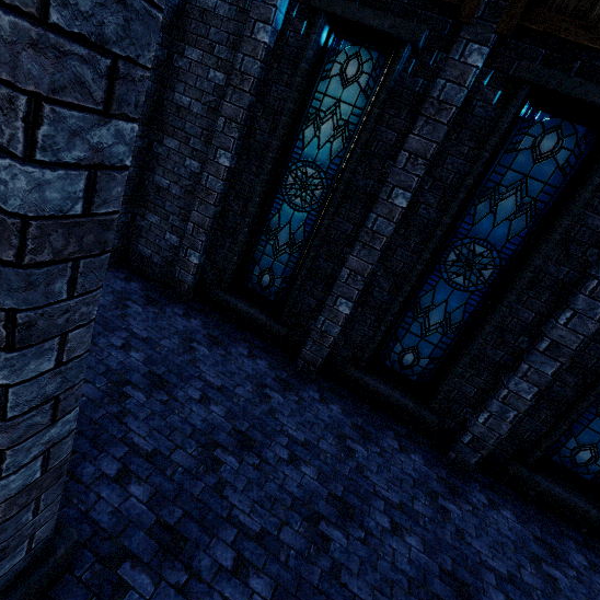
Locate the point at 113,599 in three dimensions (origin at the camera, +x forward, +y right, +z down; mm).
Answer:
(2932, -1523, 2427)

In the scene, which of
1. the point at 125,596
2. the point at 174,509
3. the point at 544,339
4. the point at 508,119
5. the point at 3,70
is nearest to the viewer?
the point at 3,70

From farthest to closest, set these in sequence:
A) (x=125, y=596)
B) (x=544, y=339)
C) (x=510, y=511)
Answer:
(x=510, y=511), (x=544, y=339), (x=125, y=596)

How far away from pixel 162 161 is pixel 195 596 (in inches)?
249

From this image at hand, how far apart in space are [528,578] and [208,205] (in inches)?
283

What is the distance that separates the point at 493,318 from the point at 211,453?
4.45 meters

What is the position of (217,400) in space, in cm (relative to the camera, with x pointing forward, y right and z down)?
(520, -122, 146)

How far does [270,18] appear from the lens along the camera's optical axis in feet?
16.5

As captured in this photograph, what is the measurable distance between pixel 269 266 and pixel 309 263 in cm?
100

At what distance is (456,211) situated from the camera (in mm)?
5223

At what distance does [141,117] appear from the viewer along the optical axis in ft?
19.3

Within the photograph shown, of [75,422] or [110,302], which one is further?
[110,302]

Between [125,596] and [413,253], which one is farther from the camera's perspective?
[413,253]

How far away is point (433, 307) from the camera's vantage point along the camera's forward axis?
5.99m

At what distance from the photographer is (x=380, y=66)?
5.19 metres

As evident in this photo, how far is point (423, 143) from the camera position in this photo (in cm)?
488

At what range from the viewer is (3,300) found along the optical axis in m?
1.33

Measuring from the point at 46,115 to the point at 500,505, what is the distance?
7240mm

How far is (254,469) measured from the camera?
4.49 metres

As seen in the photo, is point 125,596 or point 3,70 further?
point 125,596

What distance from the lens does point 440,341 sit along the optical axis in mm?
6113

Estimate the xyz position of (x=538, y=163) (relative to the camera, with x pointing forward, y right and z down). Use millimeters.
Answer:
(4943, 3341, -1928)

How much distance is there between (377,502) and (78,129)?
5.24m
